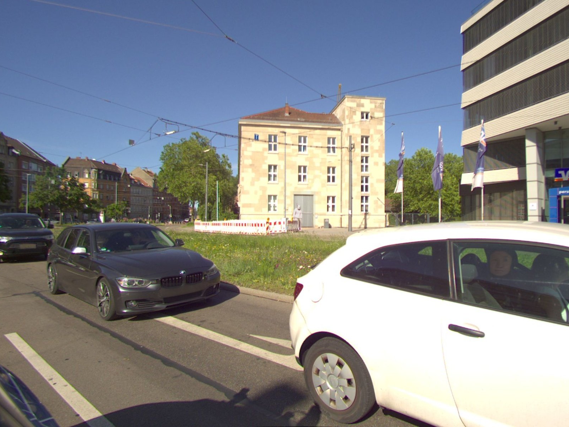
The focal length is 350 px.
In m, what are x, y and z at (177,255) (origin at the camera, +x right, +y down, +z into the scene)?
(-1.74, 0.66, 5.86)

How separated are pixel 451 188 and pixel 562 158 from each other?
33.9 m

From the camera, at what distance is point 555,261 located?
7.57 feet

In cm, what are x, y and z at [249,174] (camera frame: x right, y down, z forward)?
(-404, -449, 4173)

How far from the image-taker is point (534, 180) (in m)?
27.3

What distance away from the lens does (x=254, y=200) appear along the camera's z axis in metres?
41.7

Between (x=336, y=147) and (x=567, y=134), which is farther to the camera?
(x=336, y=147)

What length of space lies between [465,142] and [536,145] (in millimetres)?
7009

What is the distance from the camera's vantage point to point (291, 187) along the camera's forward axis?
1667 inches

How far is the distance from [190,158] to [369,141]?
1527 inches

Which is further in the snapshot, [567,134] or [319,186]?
[319,186]

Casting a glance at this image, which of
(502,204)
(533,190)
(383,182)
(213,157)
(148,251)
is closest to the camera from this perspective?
(148,251)

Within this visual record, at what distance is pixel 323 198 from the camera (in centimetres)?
4282

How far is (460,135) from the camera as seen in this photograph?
112 ft

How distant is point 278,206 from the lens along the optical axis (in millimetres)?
42097

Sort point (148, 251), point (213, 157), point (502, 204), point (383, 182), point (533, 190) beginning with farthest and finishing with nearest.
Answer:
point (213, 157) > point (383, 182) > point (502, 204) > point (533, 190) > point (148, 251)

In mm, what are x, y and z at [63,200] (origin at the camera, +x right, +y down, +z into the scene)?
(-43890, -2522, 72362)

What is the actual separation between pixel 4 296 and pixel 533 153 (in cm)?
3272

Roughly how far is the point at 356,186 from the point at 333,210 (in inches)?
180

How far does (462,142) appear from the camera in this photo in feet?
112

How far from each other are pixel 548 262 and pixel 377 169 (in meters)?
41.4

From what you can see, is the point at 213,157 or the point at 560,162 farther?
the point at 213,157

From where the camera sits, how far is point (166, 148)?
224 ft
